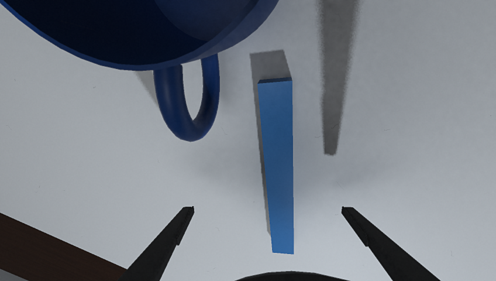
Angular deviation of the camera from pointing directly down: 29°
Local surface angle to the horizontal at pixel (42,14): 90°
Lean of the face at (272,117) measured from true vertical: 90°
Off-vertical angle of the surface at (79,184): 90°
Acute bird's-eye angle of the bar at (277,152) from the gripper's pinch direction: 84°
